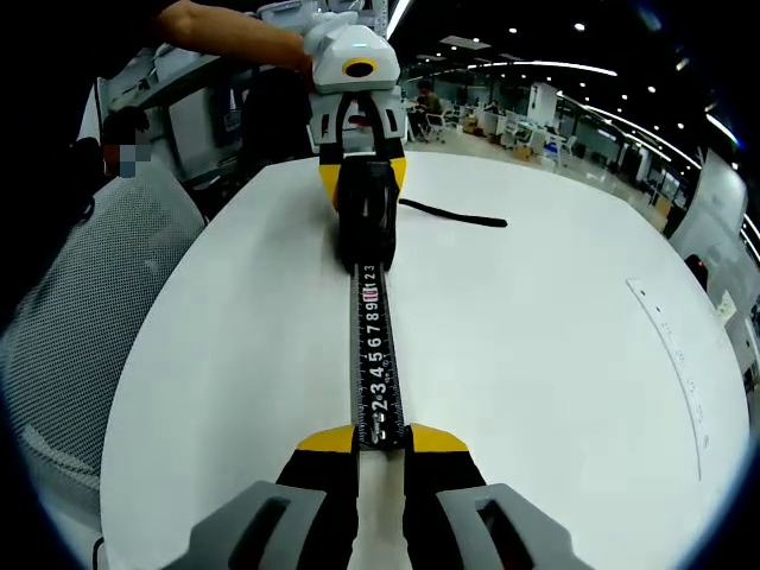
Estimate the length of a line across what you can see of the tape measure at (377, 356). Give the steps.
True size ~ 2.4 cm
Edge pixels: (353, 358), (395, 355)
Apparent size = sqrt((395 - 353)**2 + (358 - 355)**2) = 42 px
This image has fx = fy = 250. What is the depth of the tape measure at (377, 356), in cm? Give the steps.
Depth = focal length * true size / apparent size = 250 * 2.4 / 42 = 14.3 cm
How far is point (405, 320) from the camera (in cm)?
18.1
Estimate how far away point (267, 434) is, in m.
0.121
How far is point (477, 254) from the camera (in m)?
0.236
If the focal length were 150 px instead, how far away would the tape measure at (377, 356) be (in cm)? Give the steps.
Depth = focal length * true size / apparent size = 150 * 2.4 / 42 = 8.6 cm
